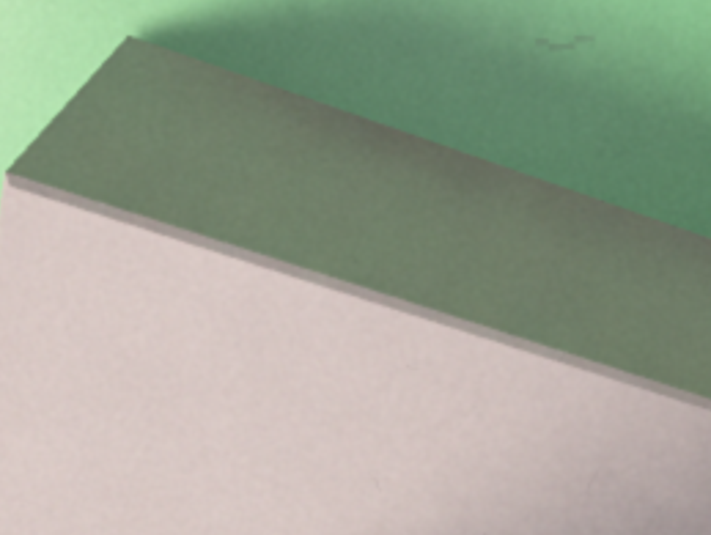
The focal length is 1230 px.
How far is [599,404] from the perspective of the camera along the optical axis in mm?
117

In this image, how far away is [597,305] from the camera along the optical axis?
5.01 inches

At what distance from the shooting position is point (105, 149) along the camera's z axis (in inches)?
4.88

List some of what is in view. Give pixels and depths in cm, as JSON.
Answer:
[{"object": "box", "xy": [437, 500], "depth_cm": 12.4}]

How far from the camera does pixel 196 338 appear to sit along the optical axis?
0.12m
